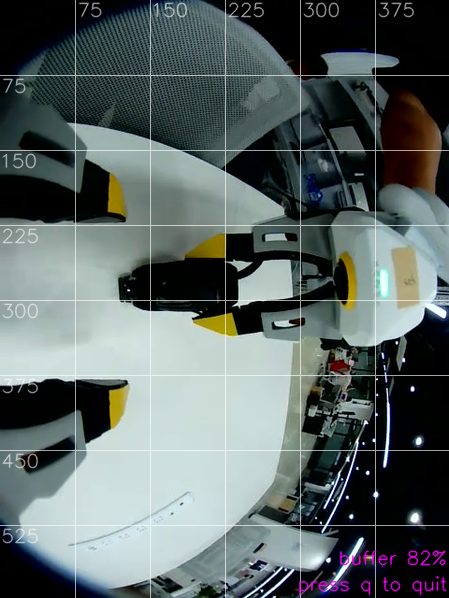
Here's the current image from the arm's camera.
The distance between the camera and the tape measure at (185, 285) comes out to sixteen centimetres.
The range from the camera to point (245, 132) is twenty-three centimetres.
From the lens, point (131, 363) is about nineteen centimetres away.
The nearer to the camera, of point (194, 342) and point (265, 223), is point (265, 223).
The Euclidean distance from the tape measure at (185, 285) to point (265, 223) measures eight centimetres.
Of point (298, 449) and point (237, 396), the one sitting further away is point (298, 449).
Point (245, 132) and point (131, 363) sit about thirty-seven centimetres from each other.
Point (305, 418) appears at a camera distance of three hundred seventy-two centimetres.
